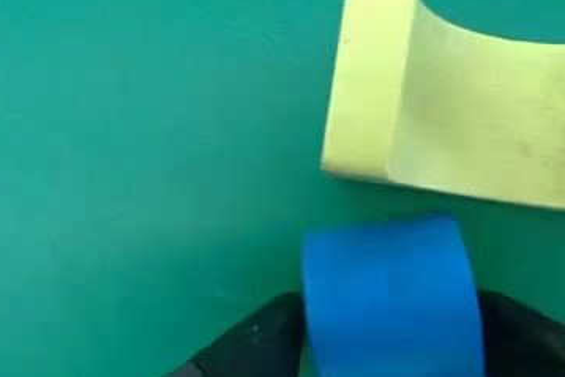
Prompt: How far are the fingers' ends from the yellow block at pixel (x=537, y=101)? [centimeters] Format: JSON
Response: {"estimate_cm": 5.2}

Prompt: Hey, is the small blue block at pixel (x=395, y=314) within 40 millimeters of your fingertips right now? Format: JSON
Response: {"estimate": true}

